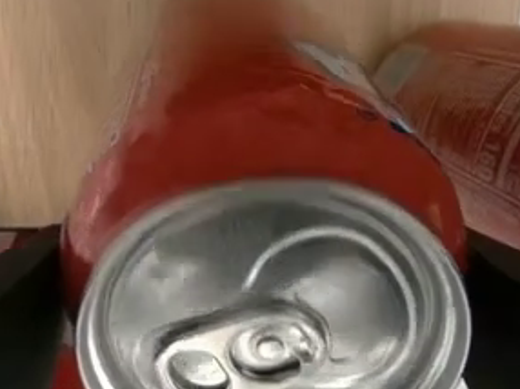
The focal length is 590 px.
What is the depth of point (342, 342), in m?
0.079
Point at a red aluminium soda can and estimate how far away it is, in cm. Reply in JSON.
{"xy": [262, 246], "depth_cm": 7.6}
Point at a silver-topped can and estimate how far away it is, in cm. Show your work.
Location: (275, 339)
Opposite edges: (79, 322), (470, 322)
Size in the image = 470 - 79 = 391 px
Real size ~ 5.2 cm
Depth = focal length * real size / size in the image = 590 * 5.2 / 391 = 7.8 cm
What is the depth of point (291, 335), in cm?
7.8
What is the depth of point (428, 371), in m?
0.079
